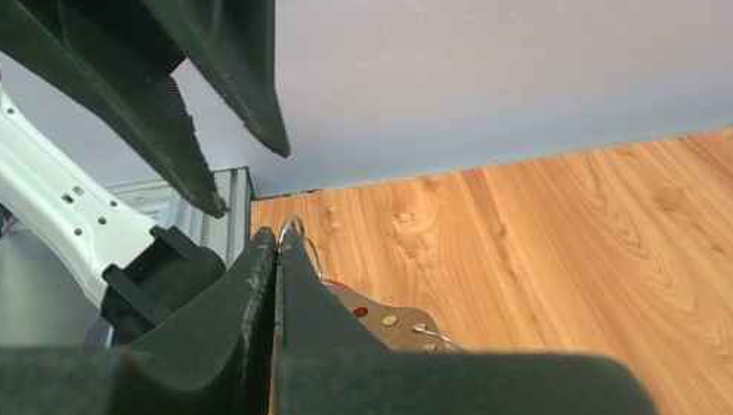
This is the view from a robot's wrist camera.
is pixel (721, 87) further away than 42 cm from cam yes
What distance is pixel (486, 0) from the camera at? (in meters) Roughly 0.689 m from the viewpoint.
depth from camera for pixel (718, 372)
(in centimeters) Somewhere near 51.8 cm.
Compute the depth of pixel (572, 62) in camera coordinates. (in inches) Its depth is about 29.5 in.
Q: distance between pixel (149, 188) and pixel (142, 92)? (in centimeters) 60.7 cm
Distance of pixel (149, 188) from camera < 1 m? yes
